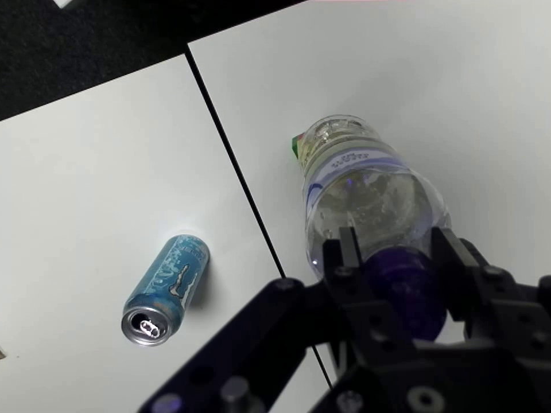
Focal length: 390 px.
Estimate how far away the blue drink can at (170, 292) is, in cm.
44.9
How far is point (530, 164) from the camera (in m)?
0.554
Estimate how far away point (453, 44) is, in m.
0.487
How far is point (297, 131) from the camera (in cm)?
51.7
